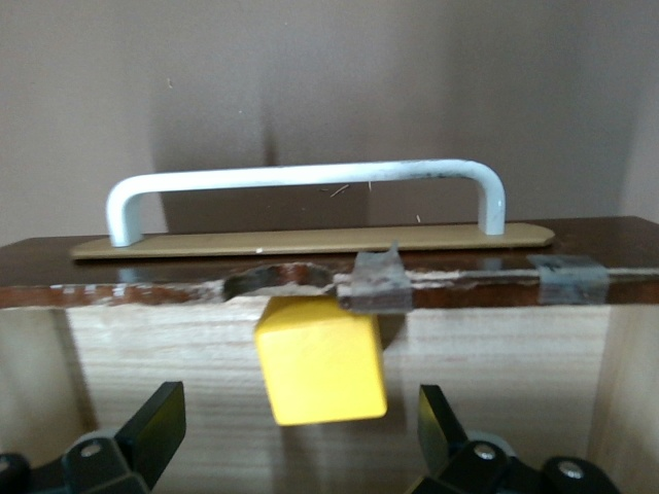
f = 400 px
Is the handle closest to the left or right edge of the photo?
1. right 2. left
2.

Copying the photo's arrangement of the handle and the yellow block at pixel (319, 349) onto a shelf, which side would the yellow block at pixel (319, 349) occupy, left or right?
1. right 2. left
1.

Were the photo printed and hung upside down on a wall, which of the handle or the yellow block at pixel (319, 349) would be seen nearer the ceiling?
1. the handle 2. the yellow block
2.

